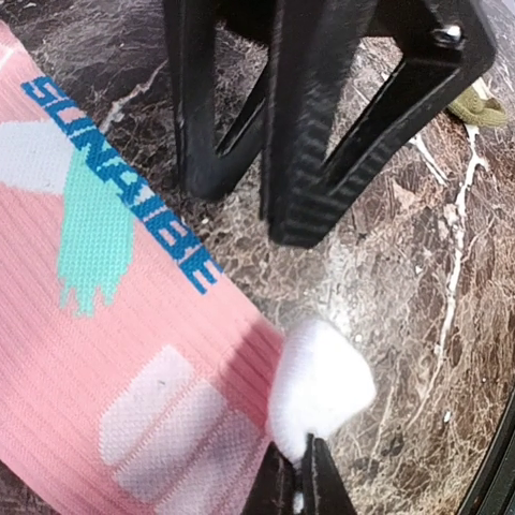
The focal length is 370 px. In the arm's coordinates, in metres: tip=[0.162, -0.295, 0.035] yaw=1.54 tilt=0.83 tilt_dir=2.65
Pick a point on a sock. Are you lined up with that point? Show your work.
Sock: pixel (116, 364)
Where the gripper would land if lowered vertically: (260, 435)
Error right in the image ≈ -0.048 m
Error up in the image ≈ 0.023 m
Image right, in the arm's axes = (cos(yaw), sin(yaw)) = (cos(1.54), sin(1.54)) = (0.031, 1.000)
Image up, in the arm's axes = (-sin(yaw), cos(yaw)) = (-1.000, 0.031)
Move = error right × image right + error up × image up = -0.048 × (0.031, 1.000) + 0.023 × (-1.000, 0.031) = (-0.024, -0.047) m
Target = tip + move = (0.162, -0.295) + (-0.024, -0.047) = (0.138, -0.342) m
Length of the move = √((-0.024)² + (-0.047)²) = 0.053 m
Lined up (within 0.02 m)? 0.053 ≥ 0.02, so no
